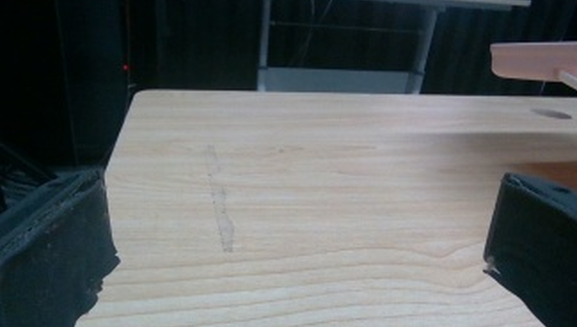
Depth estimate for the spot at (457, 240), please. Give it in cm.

25.2 cm

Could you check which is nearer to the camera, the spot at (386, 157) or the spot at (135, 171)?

The spot at (135, 171)

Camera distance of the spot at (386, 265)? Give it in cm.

22.2 cm

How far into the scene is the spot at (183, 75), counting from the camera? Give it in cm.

104.6 cm

